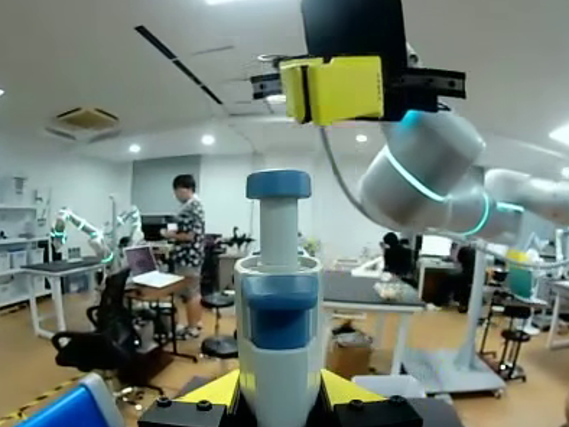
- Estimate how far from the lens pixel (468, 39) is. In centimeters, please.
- About 172 cm
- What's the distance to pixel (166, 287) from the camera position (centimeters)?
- About 192 cm
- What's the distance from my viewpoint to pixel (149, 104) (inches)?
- About 131 in
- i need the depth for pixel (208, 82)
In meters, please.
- About 2.91 m
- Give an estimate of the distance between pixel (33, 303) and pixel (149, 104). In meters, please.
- About 2.63 m
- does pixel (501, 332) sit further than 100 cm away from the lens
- Yep
